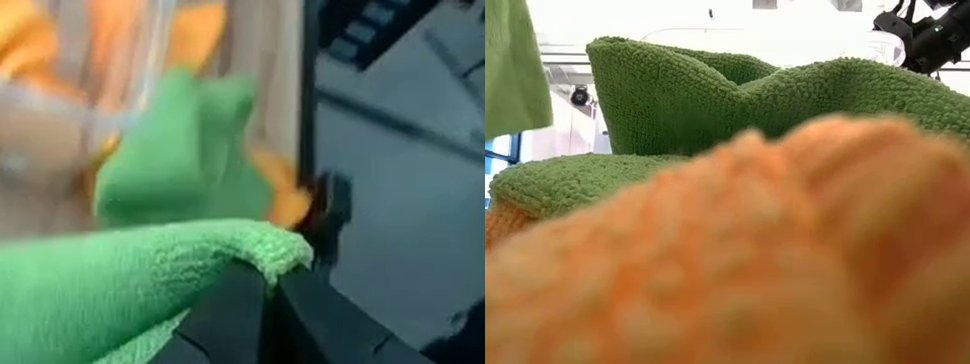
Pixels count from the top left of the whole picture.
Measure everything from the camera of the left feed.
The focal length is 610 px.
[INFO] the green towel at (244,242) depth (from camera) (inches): 4.1
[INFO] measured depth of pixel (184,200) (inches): 16.9
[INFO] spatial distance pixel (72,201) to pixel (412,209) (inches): 63.9
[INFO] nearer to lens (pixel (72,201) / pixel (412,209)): pixel (72,201)
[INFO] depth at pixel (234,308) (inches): 3.2
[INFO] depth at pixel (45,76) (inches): 17.3
